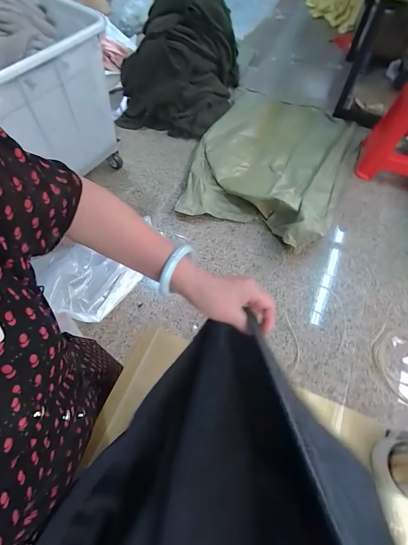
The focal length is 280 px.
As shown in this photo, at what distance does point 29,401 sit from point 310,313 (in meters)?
1.304

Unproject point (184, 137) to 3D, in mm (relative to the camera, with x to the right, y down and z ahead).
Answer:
(-135, -929, 1923)

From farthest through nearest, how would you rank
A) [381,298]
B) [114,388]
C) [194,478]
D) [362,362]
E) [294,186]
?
[294,186]
[381,298]
[362,362]
[114,388]
[194,478]

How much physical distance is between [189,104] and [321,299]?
1.496 metres

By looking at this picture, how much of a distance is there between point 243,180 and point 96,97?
2.980 ft

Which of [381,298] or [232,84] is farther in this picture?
[232,84]

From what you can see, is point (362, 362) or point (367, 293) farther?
point (367, 293)

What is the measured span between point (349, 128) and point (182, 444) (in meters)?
2.250

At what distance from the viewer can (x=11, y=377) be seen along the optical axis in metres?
0.210

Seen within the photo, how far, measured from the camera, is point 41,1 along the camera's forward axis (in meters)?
1.187

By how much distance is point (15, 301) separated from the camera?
0.748ft

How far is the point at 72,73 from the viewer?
1219 mm

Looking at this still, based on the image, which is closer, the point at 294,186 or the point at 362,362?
the point at 362,362

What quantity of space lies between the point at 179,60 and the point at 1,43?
106.3cm

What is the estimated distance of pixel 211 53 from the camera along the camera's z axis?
71.41 inches

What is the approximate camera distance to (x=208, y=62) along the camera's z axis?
6.102ft

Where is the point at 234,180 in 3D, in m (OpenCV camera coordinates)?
(0.195, -0.583, 1.771)

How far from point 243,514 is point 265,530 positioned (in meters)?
0.030

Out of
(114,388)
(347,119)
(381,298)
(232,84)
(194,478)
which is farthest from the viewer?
(232,84)

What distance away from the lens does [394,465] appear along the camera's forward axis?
437 mm

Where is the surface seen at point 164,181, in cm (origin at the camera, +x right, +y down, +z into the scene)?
(-25.1, -57.6, 177.0)

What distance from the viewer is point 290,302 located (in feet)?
4.567

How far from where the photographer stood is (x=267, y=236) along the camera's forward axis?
154.7cm
